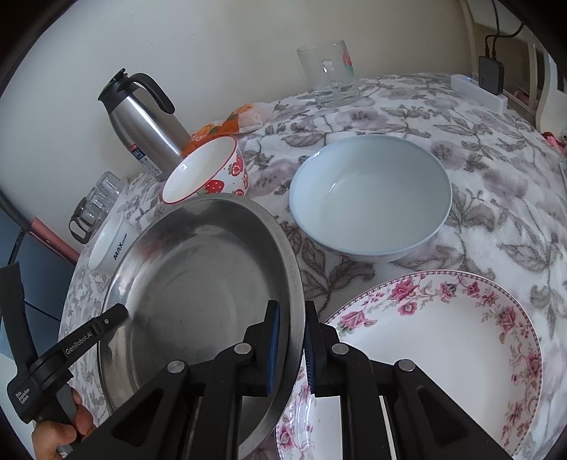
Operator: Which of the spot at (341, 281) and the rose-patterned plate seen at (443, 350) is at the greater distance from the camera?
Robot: the spot at (341, 281)
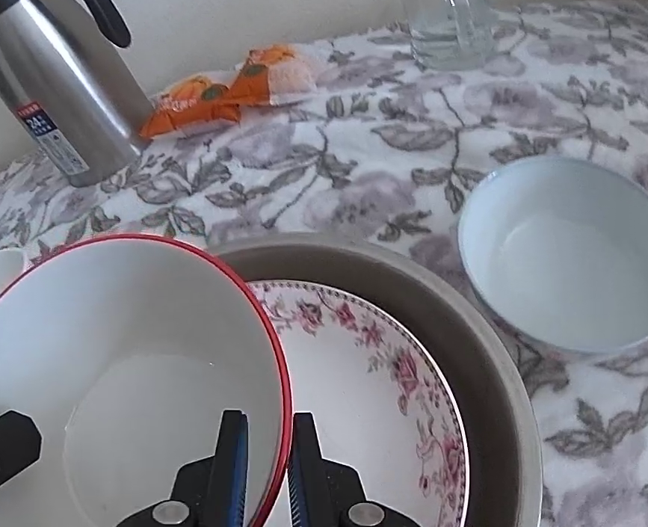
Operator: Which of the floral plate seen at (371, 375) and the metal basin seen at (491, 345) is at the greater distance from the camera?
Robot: the floral plate
